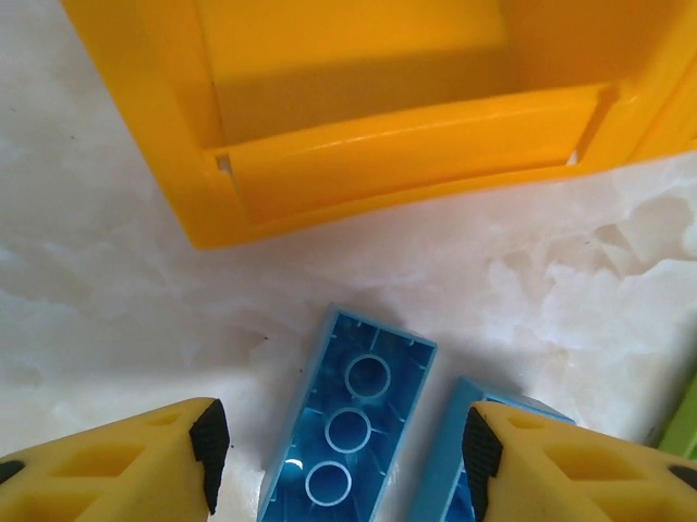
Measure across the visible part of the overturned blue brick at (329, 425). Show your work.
Real size ≈ 3.3 cm
Endpoints: (293, 411), (397, 451)
Apparent size = √((397 − 293)² + (451 − 411)²) = 111 px
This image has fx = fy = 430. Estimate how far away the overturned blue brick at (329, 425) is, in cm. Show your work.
Depth = focal length × real size ÷ apparent size = 430 × 3.3 ÷ 111 = 12.8 cm
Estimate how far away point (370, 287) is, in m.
0.143
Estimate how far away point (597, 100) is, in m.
0.103
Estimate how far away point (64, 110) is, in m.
0.129
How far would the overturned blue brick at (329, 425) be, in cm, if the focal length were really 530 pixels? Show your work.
Depth = focal length × real size ÷ apparent size = 530 × 3.3 ÷ 111 = 15.8 cm
